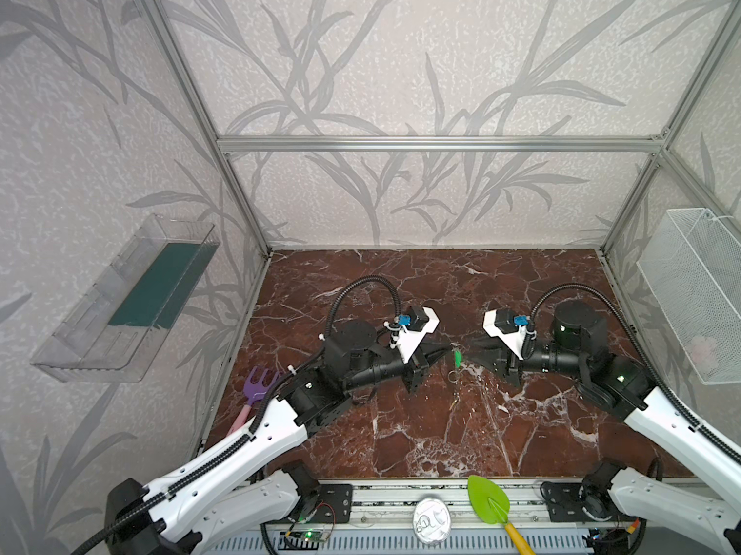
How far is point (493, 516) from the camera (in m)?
0.73
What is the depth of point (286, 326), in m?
1.04
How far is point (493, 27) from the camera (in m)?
0.78
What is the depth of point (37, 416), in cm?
54.3
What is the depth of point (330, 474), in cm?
79.4
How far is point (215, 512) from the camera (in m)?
0.51
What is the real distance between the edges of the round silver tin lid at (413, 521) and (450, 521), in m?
0.07
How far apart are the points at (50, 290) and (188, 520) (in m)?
0.43
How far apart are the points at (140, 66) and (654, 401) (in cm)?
109.4
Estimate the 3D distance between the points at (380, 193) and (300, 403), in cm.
75.2
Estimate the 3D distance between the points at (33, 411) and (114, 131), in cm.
49.0
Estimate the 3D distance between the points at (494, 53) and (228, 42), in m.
0.59
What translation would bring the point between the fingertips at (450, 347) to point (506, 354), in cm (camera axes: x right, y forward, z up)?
8.6, -6.6, 0.0
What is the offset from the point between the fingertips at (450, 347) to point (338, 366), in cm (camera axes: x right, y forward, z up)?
-17.0, -14.7, 0.0
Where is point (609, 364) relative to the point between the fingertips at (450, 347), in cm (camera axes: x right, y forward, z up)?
22.6, -11.9, -0.3
